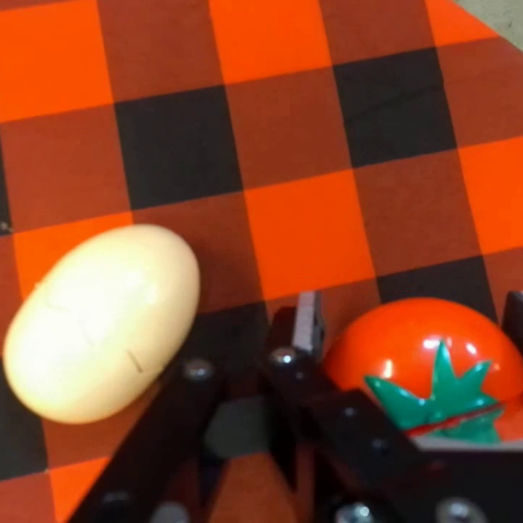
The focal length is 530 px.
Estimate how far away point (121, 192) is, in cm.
19.3
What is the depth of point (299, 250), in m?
0.194
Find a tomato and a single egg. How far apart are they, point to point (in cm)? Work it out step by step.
Tomato: pixel (429, 342), depth ~ 14.1 cm
Single egg: pixel (102, 327), depth ~ 15.0 cm
Offset across the image ~ 9.0 cm
Depth offset = 15.0 - 14.1 = 0.9 cm
Distance = sqrt(offset across the image**2 + depth offset**2) = sqrt(9.0**2 + 0.9**2) = 9.0 cm
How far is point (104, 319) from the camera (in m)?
0.151
